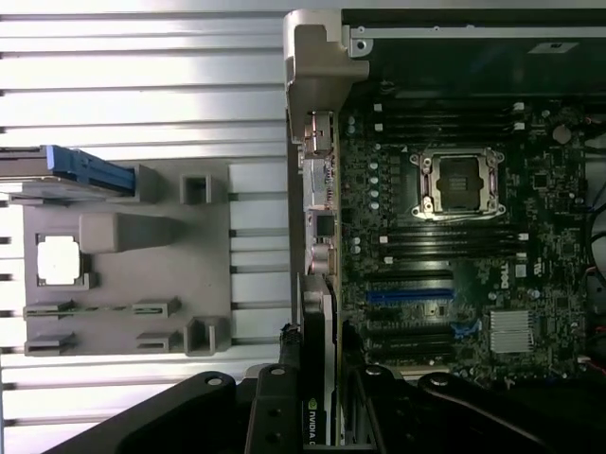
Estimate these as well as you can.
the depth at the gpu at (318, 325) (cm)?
13.8 cm
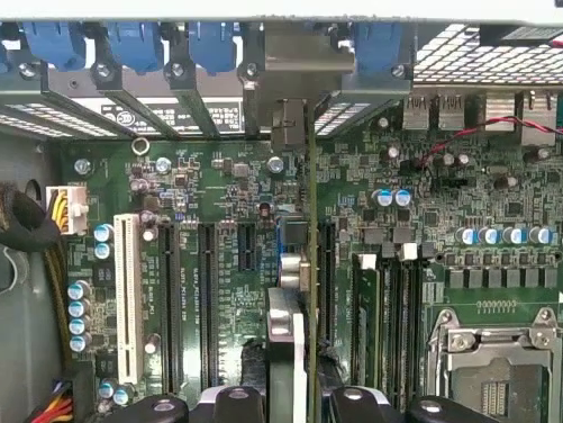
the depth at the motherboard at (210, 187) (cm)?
23.7 cm
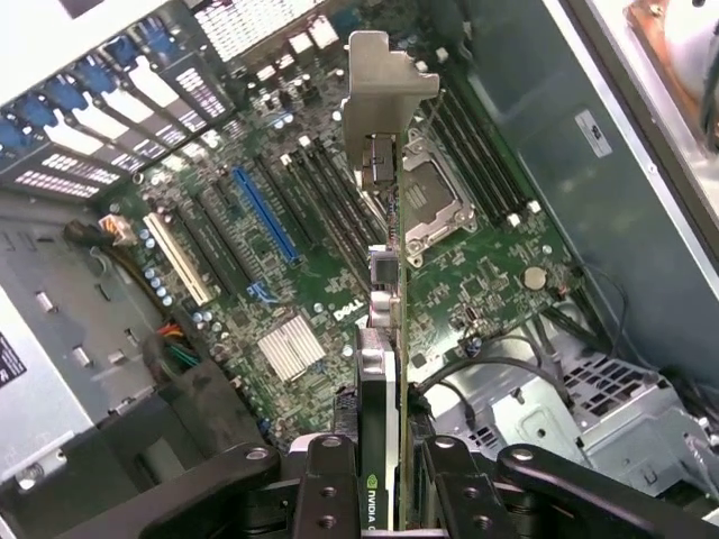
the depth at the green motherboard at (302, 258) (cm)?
38.7 cm
